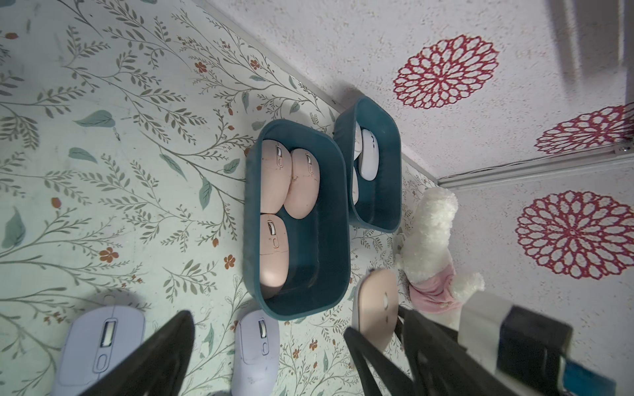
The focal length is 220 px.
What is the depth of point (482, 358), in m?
0.168
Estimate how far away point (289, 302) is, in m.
0.320
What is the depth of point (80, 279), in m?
0.209
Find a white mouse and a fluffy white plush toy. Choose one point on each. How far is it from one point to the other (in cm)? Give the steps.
White mouse: at (368, 158), depth: about 49.4 cm
Fluffy white plush toy: at (441, 290), depth: about 46.8 cm
Gap across the image: about 30.4 cm
Depth gap = 49.4 - 46.8 = 2.6 cm
Straight-line distance = sqrt(gap across the image^2 + depth gap^2) = sqrt(30.4^2 + 2.6^2) = 30.5 cm
